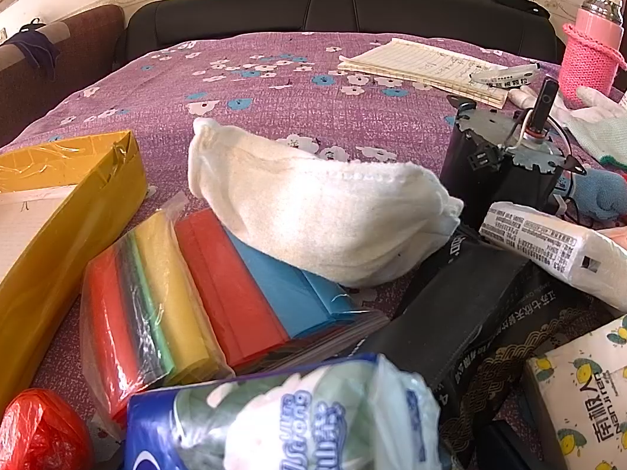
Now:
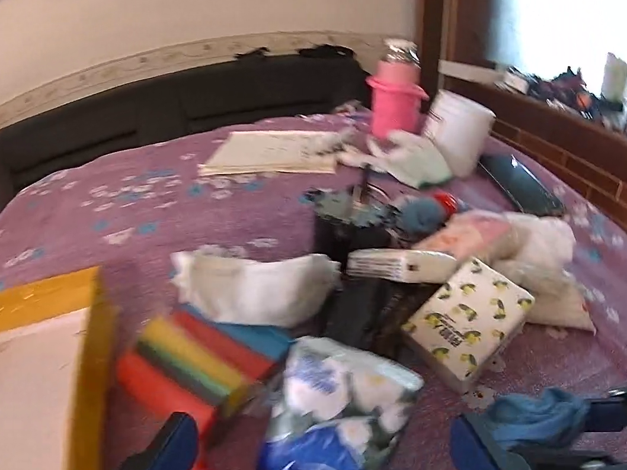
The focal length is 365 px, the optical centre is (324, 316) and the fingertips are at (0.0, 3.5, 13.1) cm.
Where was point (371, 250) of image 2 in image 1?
[528, 209]
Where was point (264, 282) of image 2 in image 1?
[315, 195]
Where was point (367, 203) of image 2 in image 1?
[537, 139]
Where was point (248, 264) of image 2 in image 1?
[301, 158]
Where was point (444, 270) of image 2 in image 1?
out of view
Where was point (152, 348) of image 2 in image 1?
[132, 250]
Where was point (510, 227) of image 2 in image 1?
out of view
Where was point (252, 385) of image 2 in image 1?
[220, 370]
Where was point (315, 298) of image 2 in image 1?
[403, 251]
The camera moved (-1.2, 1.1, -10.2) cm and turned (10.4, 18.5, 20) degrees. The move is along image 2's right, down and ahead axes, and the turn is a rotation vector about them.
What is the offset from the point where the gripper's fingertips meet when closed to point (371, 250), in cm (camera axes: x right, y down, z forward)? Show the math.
Match in image 1: (528, 209)
Lens distortion: too large to triangulate
Estimated depth ~ 25.1 cm
Right of the camera = (x - centre x) * depth / focal length = (371 - 324) * 25.1 / 365 = 3.2 cm
Down from the camera = (y - centre y) * depth / focal length = (250 - 316) * 25.1 / 365 = -4.5 cm
Offset = (right, down, depth) - fingertips = (3.2, -4.5, 25.1) - (0.0, 3.5, 13.1) = (3.2, -8.0, 12.0) cm
Between the fingers? no
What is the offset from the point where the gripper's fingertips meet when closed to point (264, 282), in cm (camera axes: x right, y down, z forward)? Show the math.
Match in image 1: (315, 195)
Lens distortion: small
With the camera's turn undone = (315, 195) rotated by (-10.4, -18.5, -20) degrees = (165, 290)
Parallax in x = 165 - 264 = -99 px
Pixels from centre = 165 - 324 = -159 px
Depth = (focal length * move right - pixels from centre * move ahead) / parallax = (365 * (-1.2) - (-159) * (-10.2)) / (-99) = (-438 - 1621.8) / (-99) = -2059.8 / (-99) = 20.8 cm
Right of the camera = (x - centre x) * depth / focal length = (264 - 324) * 20.8 / 365 = -3.4 cm
Down from the camera = (y - centre y) * depth / focal length = (282 - 316) * 20.8 / 365 = -1.9 cm
Offset = (right, down, depth) - fingertips = (-3.4, -1.9, 20.8) - (0.0, 3.5, 13.1) = (-3.4, -5.4, 7.7) cm
Between the fingers? no
